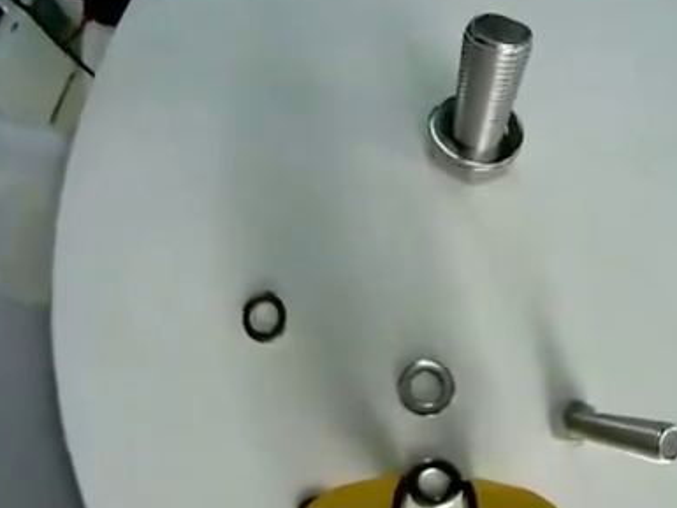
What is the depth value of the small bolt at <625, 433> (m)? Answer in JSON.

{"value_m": 0.063}

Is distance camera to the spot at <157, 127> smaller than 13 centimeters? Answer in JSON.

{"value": false}

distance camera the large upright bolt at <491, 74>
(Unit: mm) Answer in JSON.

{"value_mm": 91}

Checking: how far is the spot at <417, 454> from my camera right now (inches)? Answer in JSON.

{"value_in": 4.3}

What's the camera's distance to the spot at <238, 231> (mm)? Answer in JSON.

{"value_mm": 152}

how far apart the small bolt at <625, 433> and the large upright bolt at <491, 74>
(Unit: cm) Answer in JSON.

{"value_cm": 10.3}

